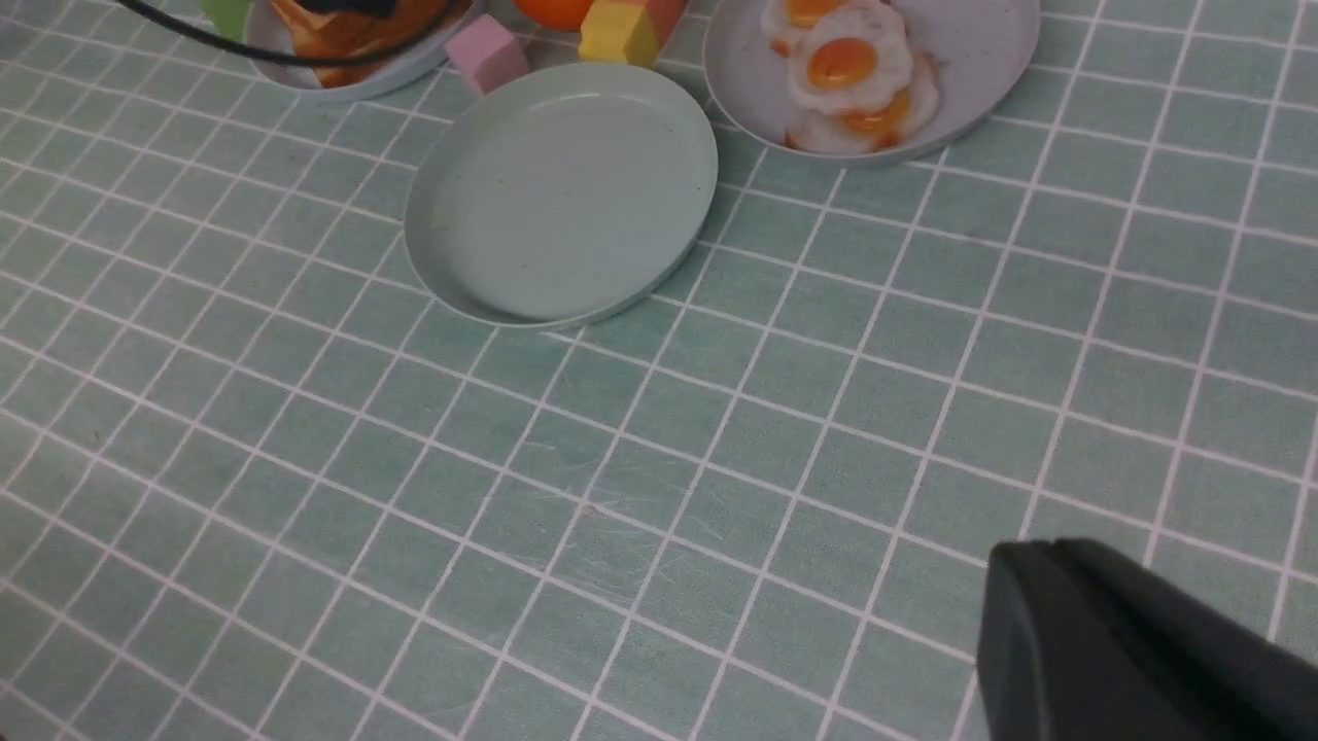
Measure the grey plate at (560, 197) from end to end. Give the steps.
True span ≈ 18.4 cm
Edge pixels: (452, 307), (676, 83)
Span in the image = √((676 − 452)² + (307 − 83)²) = 317 px
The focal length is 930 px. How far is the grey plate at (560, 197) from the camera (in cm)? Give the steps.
Depth = focal length × true span / span in the image = 930 × 18.4 / 317 = 54.0 cm
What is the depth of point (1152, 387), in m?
0.414
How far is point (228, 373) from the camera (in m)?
0.552
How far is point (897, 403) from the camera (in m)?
0.440
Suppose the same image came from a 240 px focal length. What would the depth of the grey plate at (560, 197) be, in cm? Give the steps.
Depth = focal length × true span / span in the image = 240 × 18.4 / 317 = 13.9 cm
